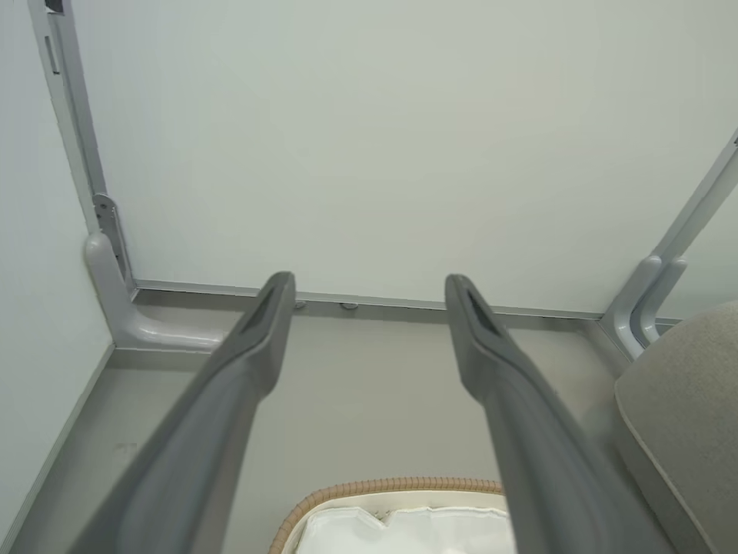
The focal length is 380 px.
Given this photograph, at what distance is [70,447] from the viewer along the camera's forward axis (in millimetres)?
489

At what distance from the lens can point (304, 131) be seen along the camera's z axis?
1.675ft

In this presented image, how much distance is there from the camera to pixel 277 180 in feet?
1.807

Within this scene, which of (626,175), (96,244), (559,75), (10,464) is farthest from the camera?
(626,175)

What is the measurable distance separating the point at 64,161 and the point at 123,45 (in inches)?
6.51

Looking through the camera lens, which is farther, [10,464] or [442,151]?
[442,151]

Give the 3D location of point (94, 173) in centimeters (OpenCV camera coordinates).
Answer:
(-39.0, -14.8, 50.6)

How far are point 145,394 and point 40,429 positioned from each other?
0.190 meters

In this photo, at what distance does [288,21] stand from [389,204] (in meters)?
0.285

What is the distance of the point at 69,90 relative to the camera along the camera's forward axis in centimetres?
42.9

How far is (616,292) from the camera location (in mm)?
789

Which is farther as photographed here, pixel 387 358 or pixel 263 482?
pixel 387 358

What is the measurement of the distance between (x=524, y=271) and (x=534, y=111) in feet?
0.990

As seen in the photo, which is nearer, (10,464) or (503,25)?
(10,464)

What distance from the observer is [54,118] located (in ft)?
1.135

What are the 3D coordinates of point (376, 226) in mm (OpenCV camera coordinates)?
(13, -85, 622)

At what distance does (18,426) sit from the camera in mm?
345

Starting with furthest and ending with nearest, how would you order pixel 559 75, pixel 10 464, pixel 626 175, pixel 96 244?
1. pixel 626 175
2. pixel 559 75
3. pixel 96 244
4. pixel 10 464

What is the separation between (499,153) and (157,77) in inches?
19.10

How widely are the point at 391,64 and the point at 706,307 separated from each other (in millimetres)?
919

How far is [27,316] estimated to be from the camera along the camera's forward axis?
0.345 metres

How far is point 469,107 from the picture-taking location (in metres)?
0.517

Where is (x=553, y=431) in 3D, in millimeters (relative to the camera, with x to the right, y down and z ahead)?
(32, 27, 65)
